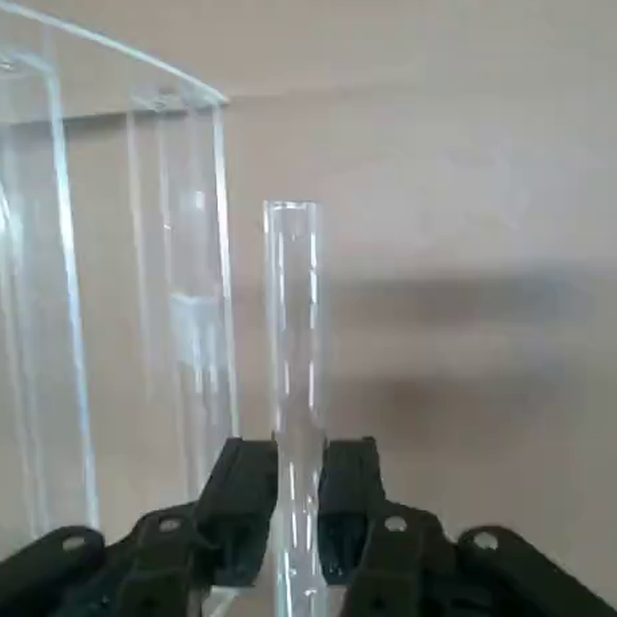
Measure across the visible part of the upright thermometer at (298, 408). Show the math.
True size ≈ 3.2 cm
Endpoints: (272, 409), (321, 408)
Size in the image = √((321 − 272)² + (409 − 408)²) = 49 px
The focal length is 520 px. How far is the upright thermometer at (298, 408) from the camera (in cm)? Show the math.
Depth = focal length × true size ÷ size in the image = 520 × 3.2 ÷ 49 = 34.0 cm
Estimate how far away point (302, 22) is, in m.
0.31
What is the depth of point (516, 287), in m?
0.30
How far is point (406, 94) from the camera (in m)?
0.30
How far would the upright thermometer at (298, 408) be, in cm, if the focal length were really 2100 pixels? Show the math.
Depth = focal length × true size ÷ size in the image = 2100 × 3.2 ÷ 49 = 137.1 cm
